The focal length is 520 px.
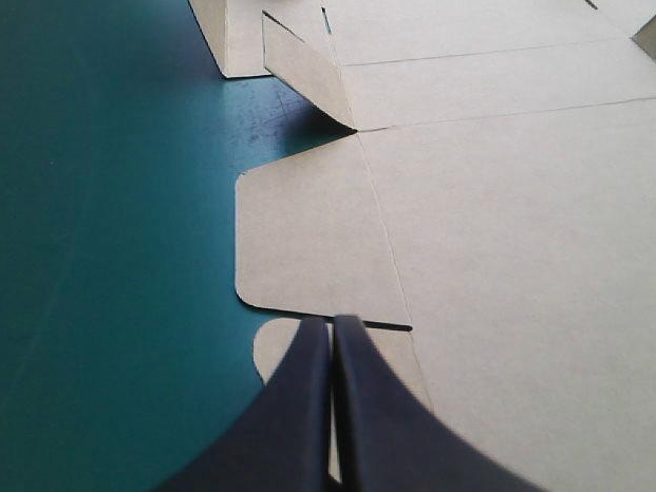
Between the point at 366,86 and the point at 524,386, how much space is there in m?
0.288

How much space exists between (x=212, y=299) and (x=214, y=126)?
17.3 centimetres

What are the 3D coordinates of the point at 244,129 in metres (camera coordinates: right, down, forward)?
(-0.068, -0.095, 0.420)

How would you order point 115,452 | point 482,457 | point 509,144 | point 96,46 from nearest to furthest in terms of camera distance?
point 482,457 → point 115,452 → point 509,144 → point 96,46

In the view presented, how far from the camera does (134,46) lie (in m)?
0.512

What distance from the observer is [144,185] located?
0.381 meters

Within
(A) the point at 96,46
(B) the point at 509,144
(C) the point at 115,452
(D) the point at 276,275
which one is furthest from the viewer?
(A) the point at 96,46

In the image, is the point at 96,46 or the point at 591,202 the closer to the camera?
the point at 591,202

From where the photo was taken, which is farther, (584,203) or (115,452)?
(584,203)

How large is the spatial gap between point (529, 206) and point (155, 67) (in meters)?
0.356

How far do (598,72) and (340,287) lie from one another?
320 mm

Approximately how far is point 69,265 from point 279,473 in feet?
1.027

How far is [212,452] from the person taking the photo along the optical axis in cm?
7.0

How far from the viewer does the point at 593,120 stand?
0.410 m

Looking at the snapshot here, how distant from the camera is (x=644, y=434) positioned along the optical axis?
0.255 m

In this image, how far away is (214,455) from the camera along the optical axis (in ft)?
0.227

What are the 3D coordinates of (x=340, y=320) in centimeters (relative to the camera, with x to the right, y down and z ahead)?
(0.3, 1.6, 11.2)

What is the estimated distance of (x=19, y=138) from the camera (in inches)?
16.58

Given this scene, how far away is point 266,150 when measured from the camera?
1.319ft

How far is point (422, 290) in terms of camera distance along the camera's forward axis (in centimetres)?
31.2

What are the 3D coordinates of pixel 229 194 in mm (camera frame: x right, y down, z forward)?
(-70, -37, 371)

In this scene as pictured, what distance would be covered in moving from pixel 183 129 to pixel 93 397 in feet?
0.745

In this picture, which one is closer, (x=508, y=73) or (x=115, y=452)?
(x=115, y=452)
